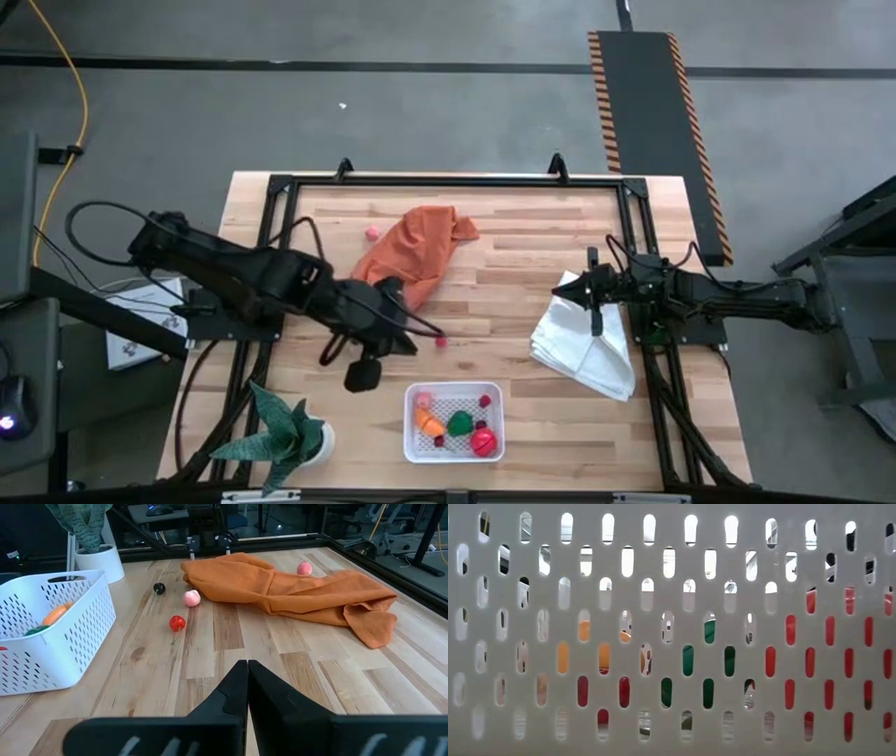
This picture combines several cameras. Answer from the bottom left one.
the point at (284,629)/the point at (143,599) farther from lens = the point at (143,599)
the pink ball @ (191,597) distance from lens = 0.425 m
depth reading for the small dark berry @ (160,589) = 0.487 m
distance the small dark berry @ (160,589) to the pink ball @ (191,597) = 0.103 m
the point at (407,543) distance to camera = 3.616 m
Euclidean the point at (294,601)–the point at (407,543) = 4.518 m
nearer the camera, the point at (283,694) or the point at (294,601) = the point at (283,694)
